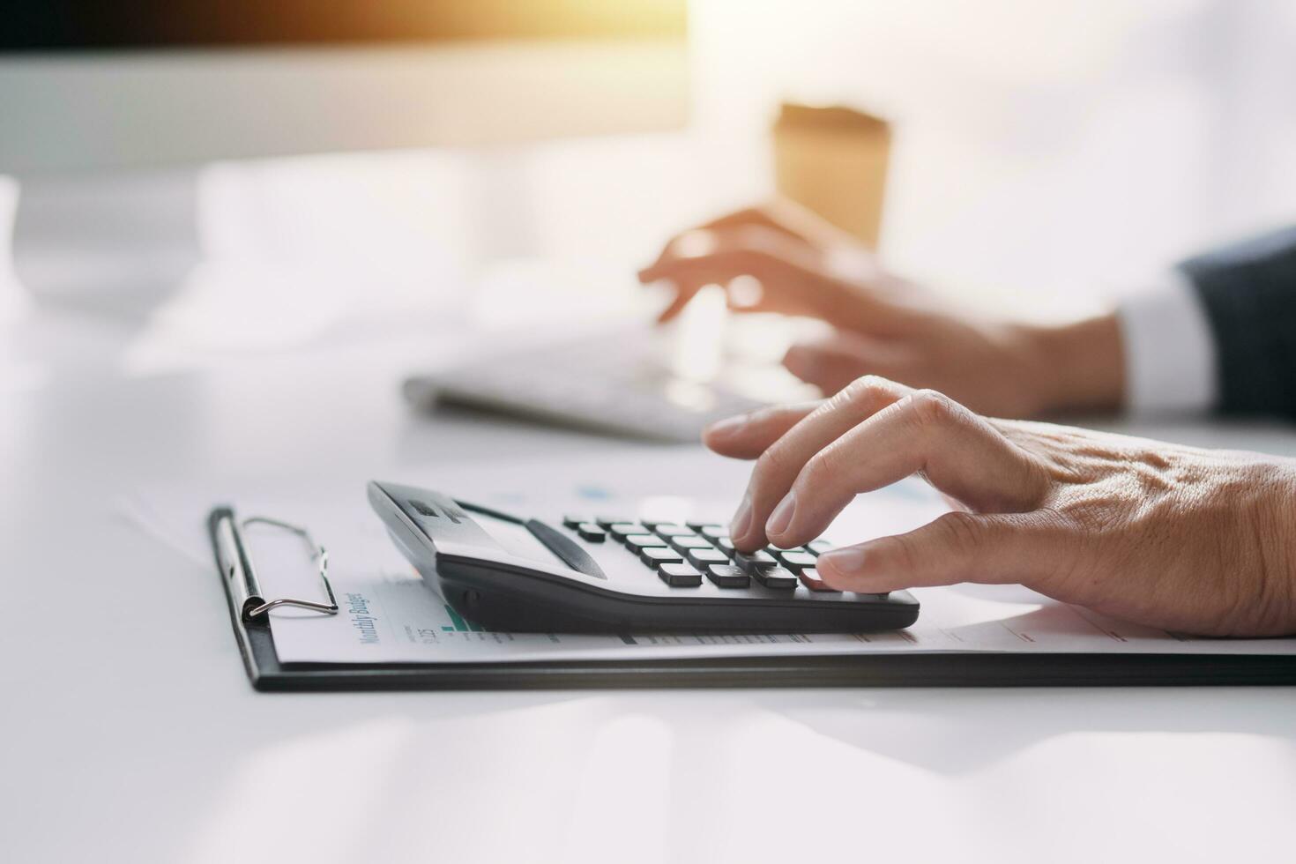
| the black calculator maximum length | 17.4 centimetres |
| the blurred keyboard depth from viewpoint | 97.6 centimetres |
| the metal clipboard clip distance from viewpoint | 72.1 centimetres |
| deeper object, the white shirt cuff vs the black calculator | the white shirt cuff |
